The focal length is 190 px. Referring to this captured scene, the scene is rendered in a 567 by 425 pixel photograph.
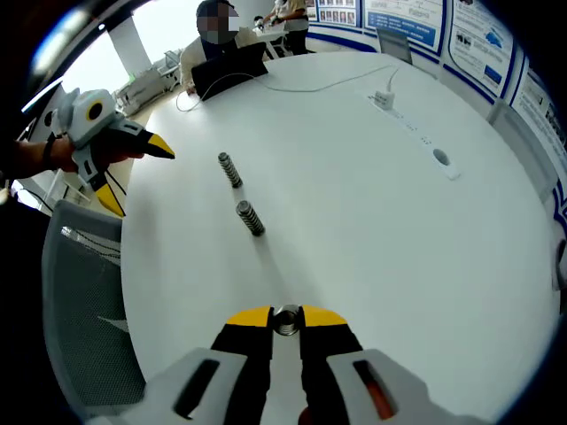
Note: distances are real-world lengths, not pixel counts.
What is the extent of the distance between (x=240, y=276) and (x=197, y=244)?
7.4 cm

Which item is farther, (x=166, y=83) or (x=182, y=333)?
(x=166, y=83)

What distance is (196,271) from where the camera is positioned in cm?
20.0

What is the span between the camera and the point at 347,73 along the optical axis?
1.342 ft

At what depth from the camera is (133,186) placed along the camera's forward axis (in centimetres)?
29.1

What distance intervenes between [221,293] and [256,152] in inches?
8.20

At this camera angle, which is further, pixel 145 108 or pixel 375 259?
pixel 145 108

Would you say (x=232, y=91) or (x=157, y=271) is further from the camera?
(x=232, y=91)

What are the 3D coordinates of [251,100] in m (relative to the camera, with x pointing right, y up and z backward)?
(-0.084, 0.278, -0.365)

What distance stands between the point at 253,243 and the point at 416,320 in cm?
20.8

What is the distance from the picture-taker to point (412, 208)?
0.204m

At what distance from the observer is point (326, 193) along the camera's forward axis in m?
0.227

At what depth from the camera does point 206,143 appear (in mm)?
307

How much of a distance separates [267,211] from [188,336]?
0.184 m

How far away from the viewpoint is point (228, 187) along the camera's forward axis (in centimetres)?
25.0

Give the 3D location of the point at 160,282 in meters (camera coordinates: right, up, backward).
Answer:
(-0.168, -0.084, -0.195)

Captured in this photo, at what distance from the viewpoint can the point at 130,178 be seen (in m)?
0.308
